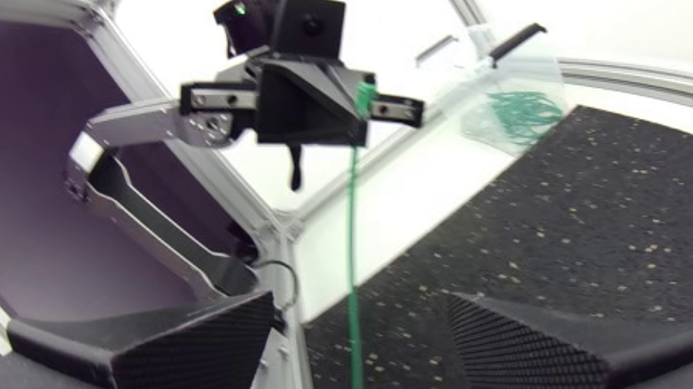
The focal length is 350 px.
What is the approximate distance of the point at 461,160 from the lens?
0.633m

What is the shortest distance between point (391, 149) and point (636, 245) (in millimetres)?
625

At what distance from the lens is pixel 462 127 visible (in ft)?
2.190

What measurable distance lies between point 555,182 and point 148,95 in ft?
2.639

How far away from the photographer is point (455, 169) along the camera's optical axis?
619 mm

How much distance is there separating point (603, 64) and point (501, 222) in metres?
0.384

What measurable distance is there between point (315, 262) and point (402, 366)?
1.192ft

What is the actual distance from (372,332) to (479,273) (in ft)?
0.502

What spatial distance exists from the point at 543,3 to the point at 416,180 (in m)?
0.457

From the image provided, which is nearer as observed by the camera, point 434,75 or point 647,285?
point 647,285

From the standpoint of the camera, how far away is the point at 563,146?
446mm

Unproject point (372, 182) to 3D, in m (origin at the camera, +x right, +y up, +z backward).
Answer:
(0.060, 0.029, -0.807)

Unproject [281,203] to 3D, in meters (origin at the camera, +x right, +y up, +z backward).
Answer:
(-0.162, -0.023, -0.867)

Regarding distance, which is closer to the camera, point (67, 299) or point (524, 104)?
point (524, 104)

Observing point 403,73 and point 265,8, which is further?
point 403,73

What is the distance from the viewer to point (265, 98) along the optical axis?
0.624 ft

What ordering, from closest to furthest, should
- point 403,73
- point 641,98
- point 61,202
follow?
point 641,98
point 403,73
point 61,202

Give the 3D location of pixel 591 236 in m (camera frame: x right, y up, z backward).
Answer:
(0.261, -0.043, -0.309)

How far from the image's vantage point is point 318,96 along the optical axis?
160 mm

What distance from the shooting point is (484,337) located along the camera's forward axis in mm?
83

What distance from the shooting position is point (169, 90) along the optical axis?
0.729 m

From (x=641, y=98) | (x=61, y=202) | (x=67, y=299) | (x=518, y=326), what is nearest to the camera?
(x=518, y=326)

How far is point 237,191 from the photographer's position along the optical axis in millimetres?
790
